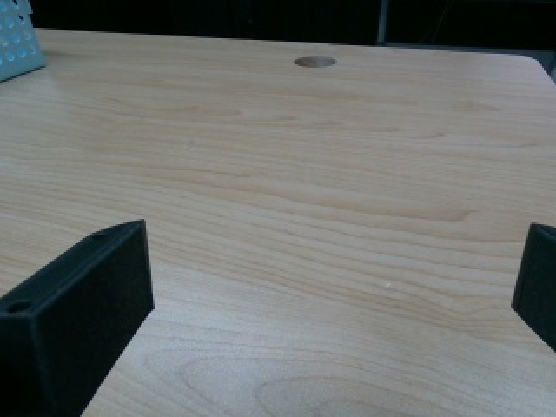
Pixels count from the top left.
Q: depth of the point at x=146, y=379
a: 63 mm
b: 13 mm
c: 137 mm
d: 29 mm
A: c
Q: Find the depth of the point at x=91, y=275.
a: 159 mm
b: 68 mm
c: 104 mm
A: b
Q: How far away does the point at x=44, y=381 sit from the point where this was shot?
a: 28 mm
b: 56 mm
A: b
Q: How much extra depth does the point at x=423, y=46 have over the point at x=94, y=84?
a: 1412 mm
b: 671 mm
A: a
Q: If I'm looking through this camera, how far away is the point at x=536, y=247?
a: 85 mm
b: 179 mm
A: a
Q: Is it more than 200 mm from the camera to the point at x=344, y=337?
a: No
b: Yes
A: a
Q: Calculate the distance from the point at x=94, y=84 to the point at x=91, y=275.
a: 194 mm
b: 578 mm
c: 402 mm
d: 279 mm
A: c
